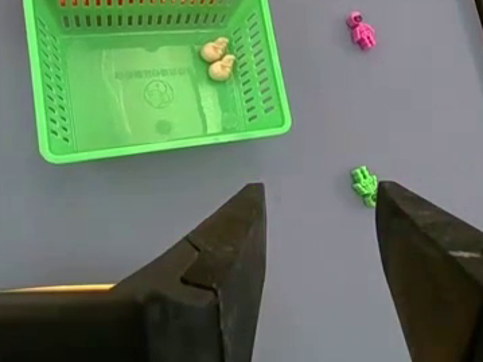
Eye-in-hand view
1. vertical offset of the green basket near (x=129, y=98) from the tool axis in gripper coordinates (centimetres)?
down 2.9
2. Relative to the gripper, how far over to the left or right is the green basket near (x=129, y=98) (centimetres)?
left 11.8
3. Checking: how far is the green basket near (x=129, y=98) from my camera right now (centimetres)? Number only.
31.5
